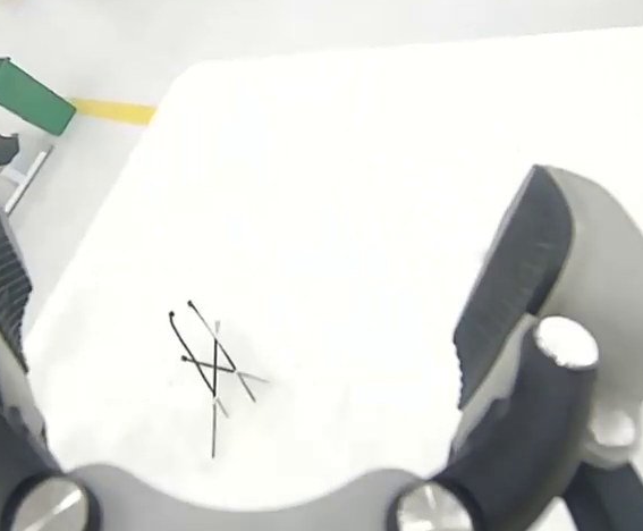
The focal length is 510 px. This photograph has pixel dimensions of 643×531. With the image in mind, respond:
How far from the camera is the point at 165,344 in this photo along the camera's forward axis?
48.8cm

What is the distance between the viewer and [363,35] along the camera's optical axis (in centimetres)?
153.1

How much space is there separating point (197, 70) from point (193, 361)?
41.6 cm

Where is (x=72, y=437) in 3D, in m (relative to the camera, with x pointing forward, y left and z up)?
(0.512, 0.251, -0.166)

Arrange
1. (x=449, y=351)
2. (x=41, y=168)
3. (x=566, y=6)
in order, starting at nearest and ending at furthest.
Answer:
(x=449, y=351)
(x=566, y=6)
(x=41, y=168)

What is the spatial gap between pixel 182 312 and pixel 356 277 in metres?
0.19

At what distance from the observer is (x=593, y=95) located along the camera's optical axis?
345 mm

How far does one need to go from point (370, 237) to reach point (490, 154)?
0.11m

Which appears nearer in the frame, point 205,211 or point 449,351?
point 449,351

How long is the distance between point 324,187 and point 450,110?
0.12 metres

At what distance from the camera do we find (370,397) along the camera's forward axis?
358mm

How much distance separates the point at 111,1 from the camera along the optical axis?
9.783ft

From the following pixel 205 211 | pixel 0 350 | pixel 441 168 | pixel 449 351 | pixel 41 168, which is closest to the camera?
pixel 0 350

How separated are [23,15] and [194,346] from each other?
5.00 m

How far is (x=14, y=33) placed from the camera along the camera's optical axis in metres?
3.85

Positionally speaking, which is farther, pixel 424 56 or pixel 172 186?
pixel 172 186

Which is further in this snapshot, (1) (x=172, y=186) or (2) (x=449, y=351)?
(1) (x=172, y=186)

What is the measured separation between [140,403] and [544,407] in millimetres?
458

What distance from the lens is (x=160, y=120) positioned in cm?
66.2

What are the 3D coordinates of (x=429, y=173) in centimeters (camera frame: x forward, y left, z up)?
(39.4, -7.9, 7.4)

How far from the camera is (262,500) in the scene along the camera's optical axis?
14.73 inches

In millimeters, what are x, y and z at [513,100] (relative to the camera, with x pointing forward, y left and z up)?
(377, -138, 124)

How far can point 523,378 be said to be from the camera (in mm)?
82
